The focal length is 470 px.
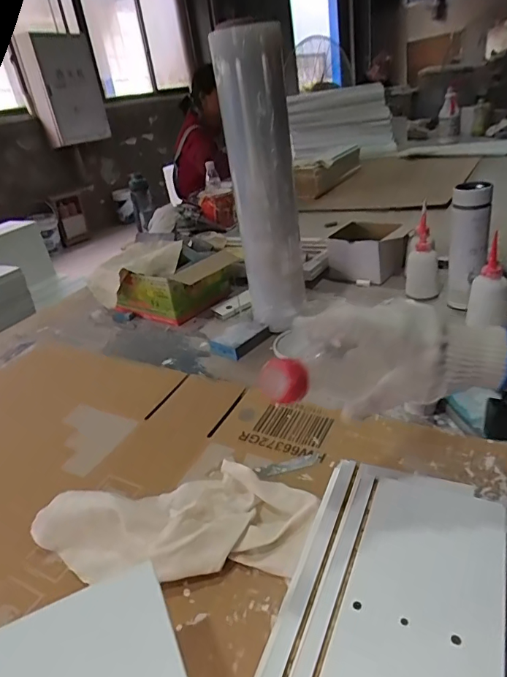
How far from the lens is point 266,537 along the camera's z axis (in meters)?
0.484

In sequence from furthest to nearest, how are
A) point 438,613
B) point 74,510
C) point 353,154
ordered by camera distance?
1. point 353,154
2. point 74,510
3. point 438,613

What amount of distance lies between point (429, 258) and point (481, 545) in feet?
2.232

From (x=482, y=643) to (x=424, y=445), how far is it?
0.950 feet

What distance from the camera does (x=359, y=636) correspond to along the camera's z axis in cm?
31.2

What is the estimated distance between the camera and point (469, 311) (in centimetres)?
84.9

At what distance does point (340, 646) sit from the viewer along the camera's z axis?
308 mm

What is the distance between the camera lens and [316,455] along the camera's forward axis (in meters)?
0.592

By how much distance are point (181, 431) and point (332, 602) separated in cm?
40.5

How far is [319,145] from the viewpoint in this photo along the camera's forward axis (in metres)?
2.262

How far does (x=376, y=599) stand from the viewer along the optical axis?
1.081 feet

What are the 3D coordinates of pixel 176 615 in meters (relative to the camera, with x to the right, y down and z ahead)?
(-0.073, 0.262, 0.442)

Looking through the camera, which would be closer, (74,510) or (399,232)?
(74,510)

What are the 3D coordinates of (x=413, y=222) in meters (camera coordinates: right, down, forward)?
(0.514, -0.371, 1.499)

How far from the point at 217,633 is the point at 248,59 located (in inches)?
28.22

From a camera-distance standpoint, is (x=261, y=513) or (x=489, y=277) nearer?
(x=261, y=513)

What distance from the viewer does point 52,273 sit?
237.2 centimetres

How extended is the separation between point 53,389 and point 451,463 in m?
0.569

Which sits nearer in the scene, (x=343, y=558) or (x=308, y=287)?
(x=343, y=558)

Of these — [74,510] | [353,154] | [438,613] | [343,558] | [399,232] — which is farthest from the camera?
[353,154]

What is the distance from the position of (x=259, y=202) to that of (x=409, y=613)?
24.91 inches

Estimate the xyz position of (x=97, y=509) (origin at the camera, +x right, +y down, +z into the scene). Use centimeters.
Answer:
(-16.7, 18.2, 50.0)

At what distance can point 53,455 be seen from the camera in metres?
0.661
